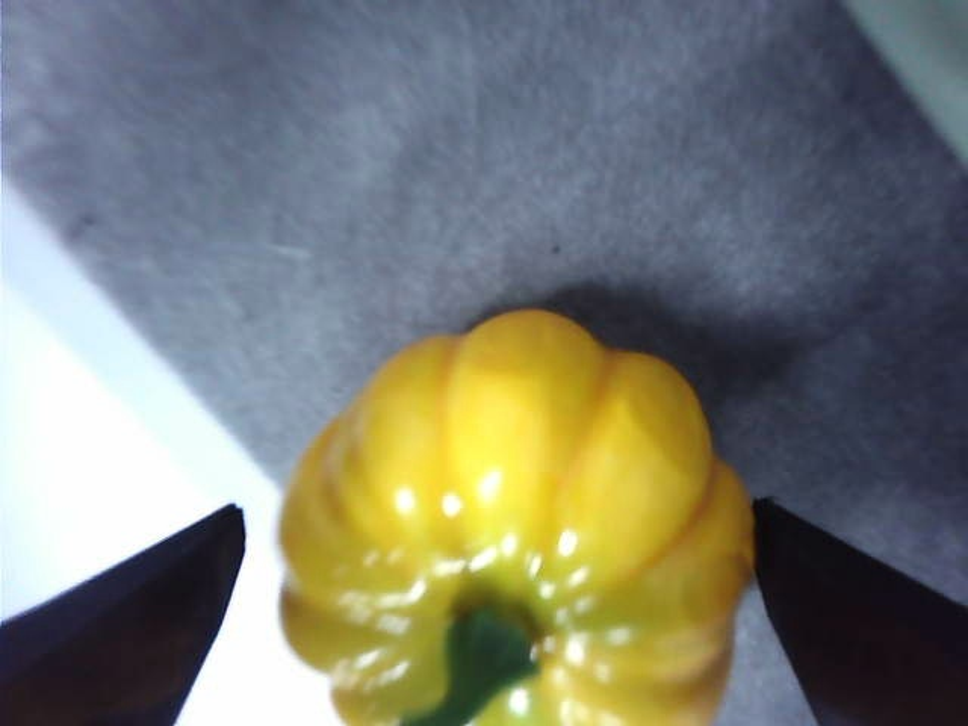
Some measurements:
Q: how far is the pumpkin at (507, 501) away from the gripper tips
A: 3.1 centimetres
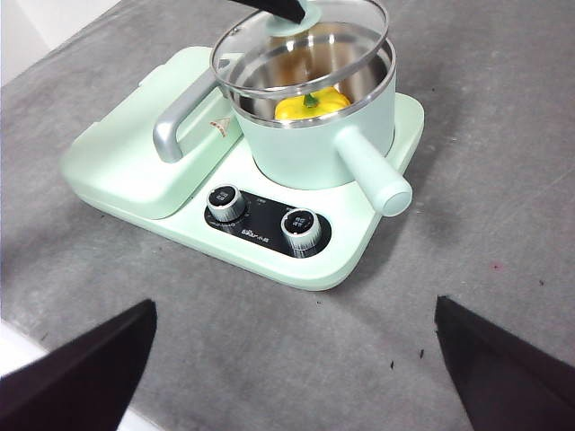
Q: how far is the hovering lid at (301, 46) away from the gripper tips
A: 28.3 centimetres
